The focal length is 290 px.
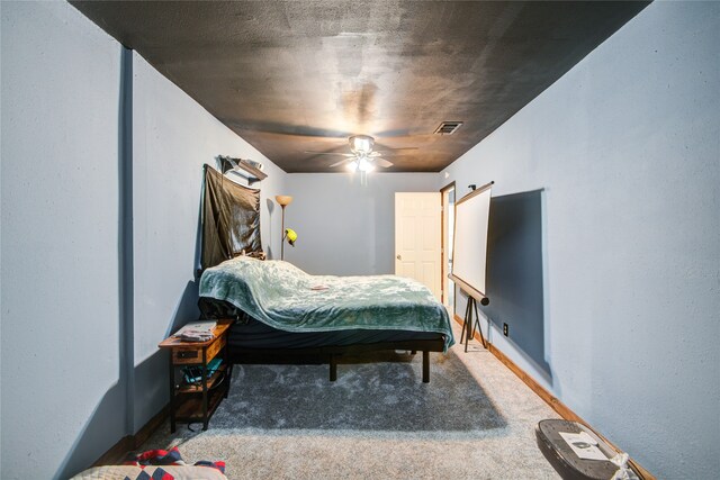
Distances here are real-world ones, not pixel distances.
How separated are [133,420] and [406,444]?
1.71 meters

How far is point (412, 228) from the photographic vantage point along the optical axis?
17.8ft

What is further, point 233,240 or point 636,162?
point 233,240

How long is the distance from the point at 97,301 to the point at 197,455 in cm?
108

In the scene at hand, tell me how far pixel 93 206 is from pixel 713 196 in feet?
9.60

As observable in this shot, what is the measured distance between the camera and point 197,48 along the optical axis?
174cm

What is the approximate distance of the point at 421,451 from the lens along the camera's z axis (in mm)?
1767

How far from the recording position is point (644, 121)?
149 centimetres

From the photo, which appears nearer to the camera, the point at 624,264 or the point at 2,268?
the point at 2,268

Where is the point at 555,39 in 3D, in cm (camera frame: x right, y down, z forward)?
(113, -116, 166)

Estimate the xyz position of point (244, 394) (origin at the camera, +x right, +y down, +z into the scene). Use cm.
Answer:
(-97, 129, 241)

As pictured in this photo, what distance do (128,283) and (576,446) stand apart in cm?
280

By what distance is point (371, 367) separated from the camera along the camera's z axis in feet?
9.45

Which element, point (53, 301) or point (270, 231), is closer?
point (53, 301)

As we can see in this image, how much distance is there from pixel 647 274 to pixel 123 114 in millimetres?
3078

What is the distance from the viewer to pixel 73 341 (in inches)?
56.4

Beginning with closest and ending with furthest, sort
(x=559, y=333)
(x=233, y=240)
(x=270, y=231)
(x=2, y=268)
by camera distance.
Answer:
(x=2, y=268)
(x=559, y=333)
(x=233, y=240)
(x=270, y=231)

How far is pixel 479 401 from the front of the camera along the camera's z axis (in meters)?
2.29

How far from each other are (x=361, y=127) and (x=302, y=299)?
6.22 ft

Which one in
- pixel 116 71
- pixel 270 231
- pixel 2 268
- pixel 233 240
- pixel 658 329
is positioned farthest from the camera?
pixel 270 231

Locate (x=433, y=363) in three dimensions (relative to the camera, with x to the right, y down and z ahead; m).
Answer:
(0.75, 1.27, 2.94)

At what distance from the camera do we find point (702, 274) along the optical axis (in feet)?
4.01

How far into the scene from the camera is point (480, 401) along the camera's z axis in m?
2.29
